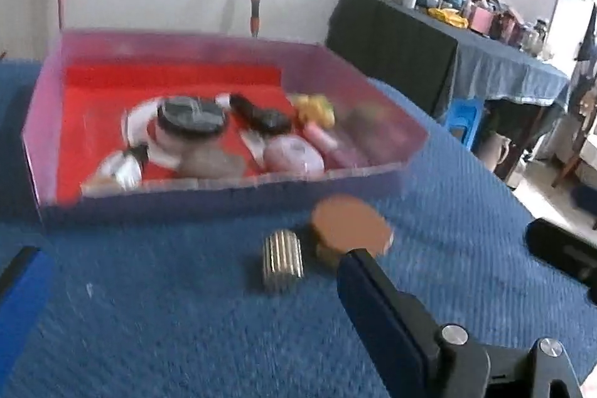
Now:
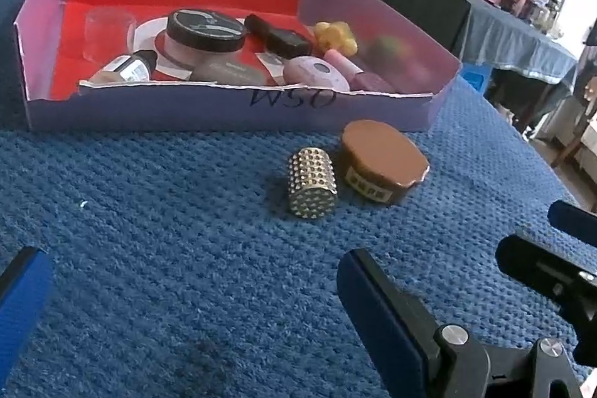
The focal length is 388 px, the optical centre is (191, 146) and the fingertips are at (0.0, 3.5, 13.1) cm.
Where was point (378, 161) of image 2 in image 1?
[343, 239]
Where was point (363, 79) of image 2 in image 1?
[337, 152]
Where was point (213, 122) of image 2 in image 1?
[199, 208]
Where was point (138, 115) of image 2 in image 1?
[133, 210]
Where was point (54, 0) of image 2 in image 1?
[54, 94]
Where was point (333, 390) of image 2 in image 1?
out of view
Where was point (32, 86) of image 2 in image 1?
[40, 188]
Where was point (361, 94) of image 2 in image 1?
[331, 176]
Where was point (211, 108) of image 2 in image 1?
[196, 199]
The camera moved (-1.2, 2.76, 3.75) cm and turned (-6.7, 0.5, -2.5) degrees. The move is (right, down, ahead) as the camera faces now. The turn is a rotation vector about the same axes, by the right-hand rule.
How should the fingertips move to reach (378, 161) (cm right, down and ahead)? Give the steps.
Same point in image 1: (343, 239)
Lens distortion: too large to triangulate
Depth ≈ 20.5 cm
Right of the camera ≈ 10.7 cm
Down from the camera ≈ 0.9 cm
Offset = (right, down, depth) − fingertips = (10.7, 0.9, 20.5) − (0.0, 3.5, 13.1) = (10.7, -2.6, 7.4) cm
Between the fingers? no
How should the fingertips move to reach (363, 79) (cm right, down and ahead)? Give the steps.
Same point in image 1: (337, 152)
Lens distortion: too large to triangulate
Depth ≈ 29.4 cm
Right of the camera ≈ 14.1 cm
Down from the camera ≈ -5.5 cm
Offset = (right, down, depth) − fingertips = (14.1, -5.5, 29.4) − (0.0, 3.5, 13.1) = (14.1, -9.0, 16.3) cm
Between the fingers? no
